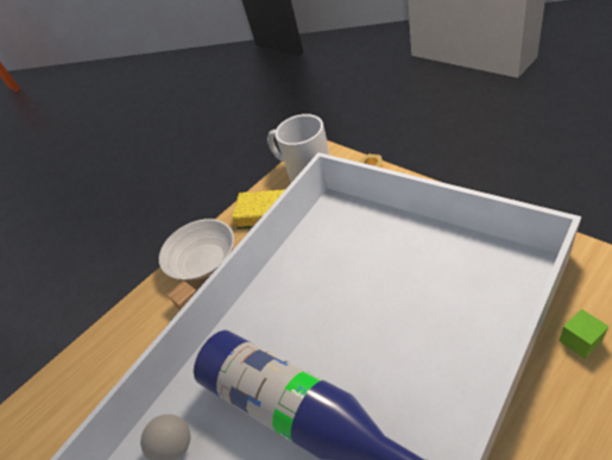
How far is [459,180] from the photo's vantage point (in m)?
1.86

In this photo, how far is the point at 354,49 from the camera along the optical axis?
2726 millimetres

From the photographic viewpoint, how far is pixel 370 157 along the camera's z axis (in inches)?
33.80

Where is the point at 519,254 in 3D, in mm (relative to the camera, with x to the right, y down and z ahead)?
(298, 35, 671)

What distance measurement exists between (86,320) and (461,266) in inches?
60.61

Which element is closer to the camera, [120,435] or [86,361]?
[120,435]

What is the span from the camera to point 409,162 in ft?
6.53

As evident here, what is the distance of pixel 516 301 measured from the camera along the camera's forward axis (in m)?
0.62

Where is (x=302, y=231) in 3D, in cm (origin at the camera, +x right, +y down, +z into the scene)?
(-0.6, 0.2, 79.7)

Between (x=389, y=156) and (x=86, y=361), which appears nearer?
(x=86, y=361)

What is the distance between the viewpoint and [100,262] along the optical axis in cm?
199.4

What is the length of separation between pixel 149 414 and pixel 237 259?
0.23m

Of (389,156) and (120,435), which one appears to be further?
(389,156)

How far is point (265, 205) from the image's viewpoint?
819 mm

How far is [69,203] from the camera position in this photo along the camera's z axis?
91.40 inches

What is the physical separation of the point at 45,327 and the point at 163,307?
4.317 feet

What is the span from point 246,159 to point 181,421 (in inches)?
69.61

